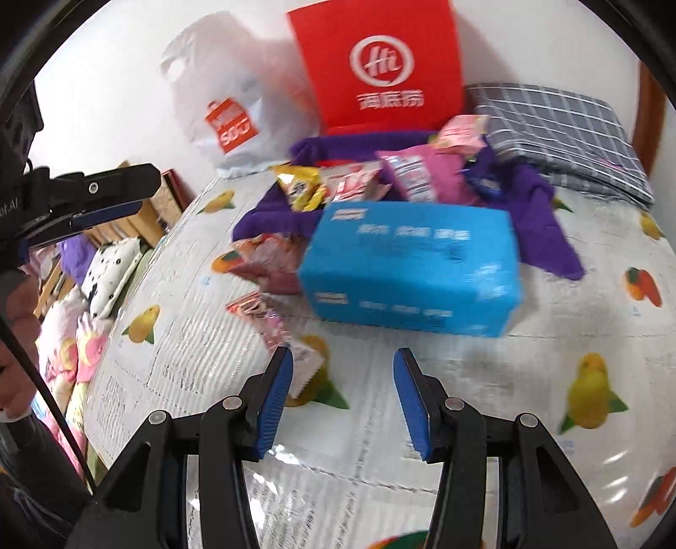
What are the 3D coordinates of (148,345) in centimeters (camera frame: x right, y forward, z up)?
(-24.5, 25.3, -7.3)

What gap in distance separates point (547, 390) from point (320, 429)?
173 millimetres

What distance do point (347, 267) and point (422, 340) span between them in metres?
0.081

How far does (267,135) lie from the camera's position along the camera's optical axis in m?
0.370

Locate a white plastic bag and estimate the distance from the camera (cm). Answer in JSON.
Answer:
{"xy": [228, 114], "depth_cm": 34.1}

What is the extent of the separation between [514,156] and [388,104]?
0.657ft

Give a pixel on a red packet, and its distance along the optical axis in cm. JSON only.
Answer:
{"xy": [262, 262], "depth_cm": 21.0}

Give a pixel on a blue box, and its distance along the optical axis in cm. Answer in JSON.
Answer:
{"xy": [414, 270], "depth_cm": 16.0}

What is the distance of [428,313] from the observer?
175 millimetres

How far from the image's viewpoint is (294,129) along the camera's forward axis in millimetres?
379

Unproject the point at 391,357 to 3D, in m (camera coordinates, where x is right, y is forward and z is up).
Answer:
(0.037, 0.189, -0.053)

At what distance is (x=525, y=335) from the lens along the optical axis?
17.0cm

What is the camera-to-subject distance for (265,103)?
12.71 inches

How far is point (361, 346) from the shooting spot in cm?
20.1

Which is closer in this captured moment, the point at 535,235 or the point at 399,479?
the point at 399,479

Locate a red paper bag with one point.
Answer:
[380,63]

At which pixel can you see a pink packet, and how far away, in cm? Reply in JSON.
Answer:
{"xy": [271, 317], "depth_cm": 21.4}

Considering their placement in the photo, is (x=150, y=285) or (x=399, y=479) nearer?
(x=399, y=479)

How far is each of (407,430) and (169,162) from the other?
90.3cm

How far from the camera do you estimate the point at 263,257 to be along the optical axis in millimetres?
211

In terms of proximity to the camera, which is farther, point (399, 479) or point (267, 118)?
point (267, 118)

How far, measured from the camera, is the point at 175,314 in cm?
27.1
